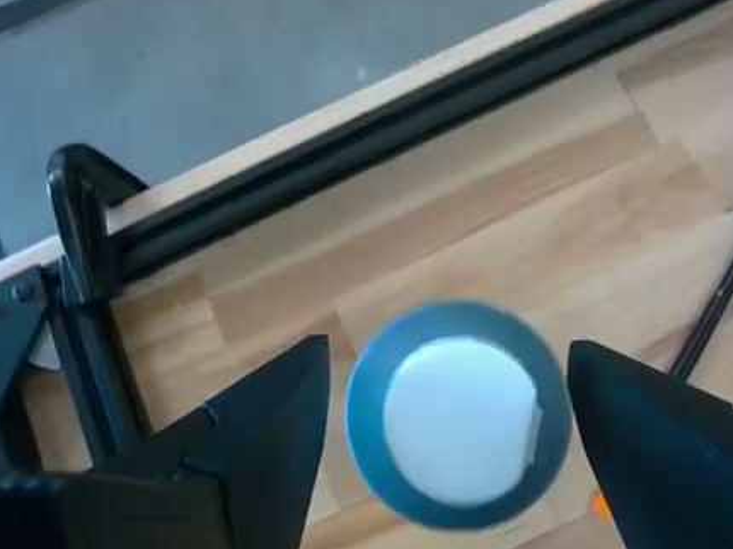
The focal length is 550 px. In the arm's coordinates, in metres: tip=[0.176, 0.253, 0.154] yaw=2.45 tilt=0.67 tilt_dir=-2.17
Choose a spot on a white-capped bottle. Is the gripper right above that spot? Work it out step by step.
White-capped bottle: at (450, 411)
Going straight down, the gripper lands at: (451, 360)
Gap right in the image ≈ 0.000 m
Gap up in the image ≈ -0.011 m
Image right, in the arm's axes = (cos(yaw), sin(yaw)) = (cos(2.45), sin(2.45)) = (-0.770, 0.638)
Image up, in the arm's axes = (-sin(yaw), cos(yaw)) = (-0.638, -0.770)
Move = gap right × image right + gap up × image up = 0.000 × (-0.770, 0.638) + (-0.011) × (-0.638, -0.770) = (0.007, 0.008) m
Goal = tip + move = (0.176, 0.253) + (0.007, 0.008) = (0.183, 0.261) m
Length of the move = √(0.007² + 0.008²) = 0.011 m
Lined up (within 0.02 m)? 0.011 < 0.02, so yes
